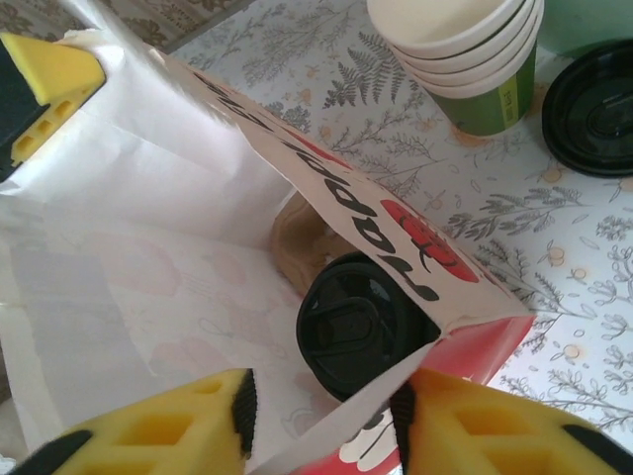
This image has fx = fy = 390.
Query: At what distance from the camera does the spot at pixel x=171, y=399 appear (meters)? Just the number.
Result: 0.073
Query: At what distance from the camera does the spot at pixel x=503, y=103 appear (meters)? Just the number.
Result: 0.261
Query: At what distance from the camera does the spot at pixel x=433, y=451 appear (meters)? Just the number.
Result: 0.064
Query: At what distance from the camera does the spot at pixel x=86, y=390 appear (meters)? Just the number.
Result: 0.157
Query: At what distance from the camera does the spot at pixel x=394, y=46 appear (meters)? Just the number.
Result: 0.213
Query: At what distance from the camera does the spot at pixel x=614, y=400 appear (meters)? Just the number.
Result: 0.251
